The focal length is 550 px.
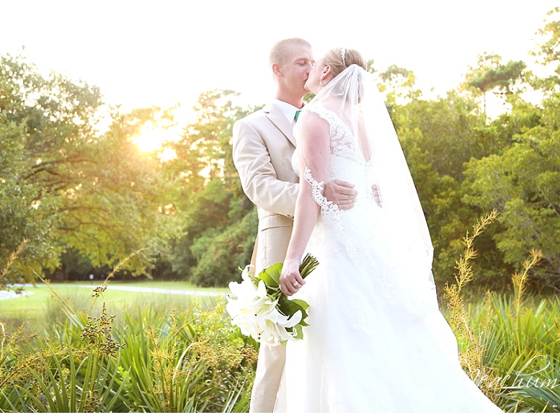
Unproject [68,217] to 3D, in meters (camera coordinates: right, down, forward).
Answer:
(-4.44, 0.17, 11.56)

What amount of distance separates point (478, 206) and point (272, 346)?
373 inches

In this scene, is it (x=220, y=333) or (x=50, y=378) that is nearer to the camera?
(x=50, y=378)

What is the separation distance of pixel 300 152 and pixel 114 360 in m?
1.85

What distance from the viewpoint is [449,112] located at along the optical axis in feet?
35.0

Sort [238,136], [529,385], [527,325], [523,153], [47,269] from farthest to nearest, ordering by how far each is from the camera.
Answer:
[47,269] > [523,153] > [527,325] > [529,385] > [238,136]

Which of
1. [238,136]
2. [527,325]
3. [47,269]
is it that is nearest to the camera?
[238,136]

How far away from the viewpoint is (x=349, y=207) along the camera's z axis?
7.33 ft

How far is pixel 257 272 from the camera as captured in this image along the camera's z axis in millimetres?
2481

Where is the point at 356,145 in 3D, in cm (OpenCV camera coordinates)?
(31, -27, 228)

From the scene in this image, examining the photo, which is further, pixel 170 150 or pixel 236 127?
pixel 170 150

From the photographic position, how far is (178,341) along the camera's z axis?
3689 millimetres

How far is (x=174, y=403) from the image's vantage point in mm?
2866

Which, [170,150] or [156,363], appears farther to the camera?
[170,150]

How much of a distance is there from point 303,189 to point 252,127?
1.93 feet

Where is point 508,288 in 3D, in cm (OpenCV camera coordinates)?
(420, 144, 1025)

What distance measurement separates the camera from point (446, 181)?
10.5 meters

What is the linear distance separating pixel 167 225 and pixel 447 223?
5757 millimetres

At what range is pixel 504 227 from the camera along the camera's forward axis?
10554 millimetres

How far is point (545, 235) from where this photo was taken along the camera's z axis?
30.1 feet

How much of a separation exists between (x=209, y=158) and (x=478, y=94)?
7.26 metres

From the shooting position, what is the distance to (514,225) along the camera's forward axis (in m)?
9.25

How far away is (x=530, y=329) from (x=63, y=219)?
9.84m
